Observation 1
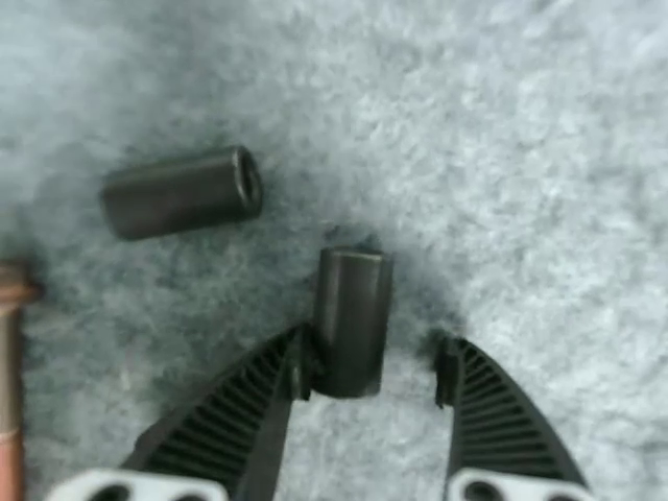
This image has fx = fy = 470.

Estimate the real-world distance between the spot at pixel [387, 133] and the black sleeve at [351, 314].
2.0 inches
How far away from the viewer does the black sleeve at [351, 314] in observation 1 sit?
4.4 inches
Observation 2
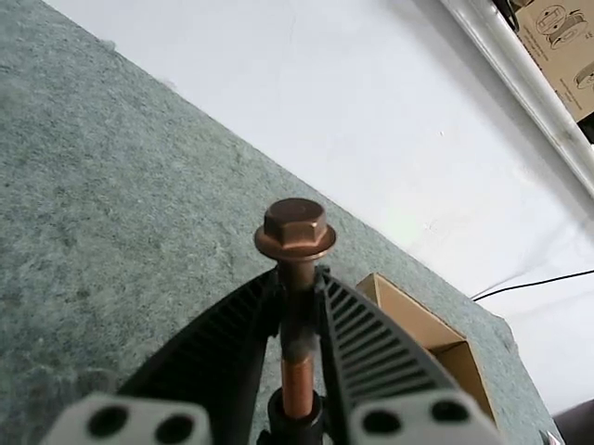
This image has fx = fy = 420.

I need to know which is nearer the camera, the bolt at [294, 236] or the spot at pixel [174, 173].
the bolt at [294, 236]
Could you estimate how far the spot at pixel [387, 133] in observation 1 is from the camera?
5.0 inches
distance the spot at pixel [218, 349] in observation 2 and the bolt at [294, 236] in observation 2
1.3 inches
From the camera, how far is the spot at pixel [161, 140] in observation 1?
5.2 inches
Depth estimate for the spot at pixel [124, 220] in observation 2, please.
10.7 inches
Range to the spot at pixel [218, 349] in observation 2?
3.8 inches
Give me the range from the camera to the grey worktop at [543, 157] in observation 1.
5.0 inches
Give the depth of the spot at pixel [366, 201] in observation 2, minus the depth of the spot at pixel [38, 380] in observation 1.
16.2 inches
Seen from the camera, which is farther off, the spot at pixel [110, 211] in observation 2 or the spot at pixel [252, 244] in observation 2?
the spot at pixel [252, 244] in observation 2
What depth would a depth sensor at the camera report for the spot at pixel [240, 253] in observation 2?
13.3 inches
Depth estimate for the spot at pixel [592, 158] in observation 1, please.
5.0 inches
